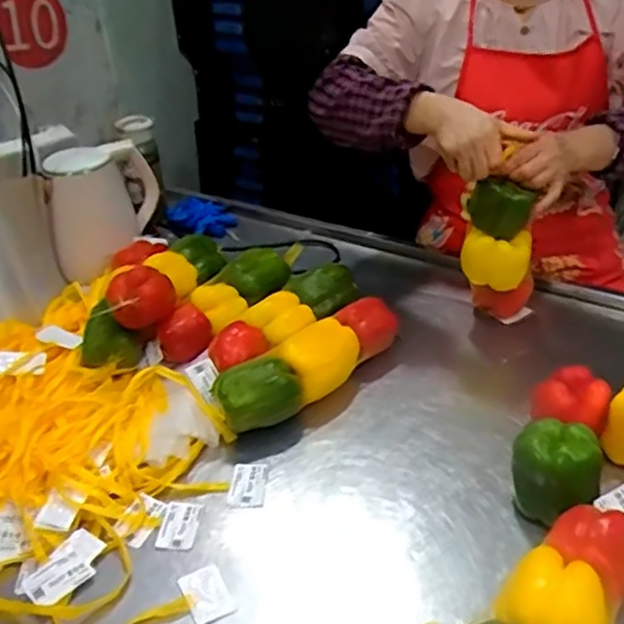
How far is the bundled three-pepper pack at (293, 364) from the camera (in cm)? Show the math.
Endpoints: (222, 412), (396, 318)
Real size ≈ 26.8 cm
Size in pixels = √((396 − 222)² + (412 − 318)²) = 198 px
Focal length ≈ 670 px
Depth = focal length × real size ÷ size in pixels = 670 × 26.8 ÷ 198 = 90.7 cm
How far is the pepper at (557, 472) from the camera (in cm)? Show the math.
Endpoints: (547, 417), (547, 527)
Real size ≈ 11.7 cm
Size in pixels = 527 − 417 = 110 px
Depth = focal length × real size ÷ size in pixels = 670 × 11.7 ÷ 110 = 71.3 cm
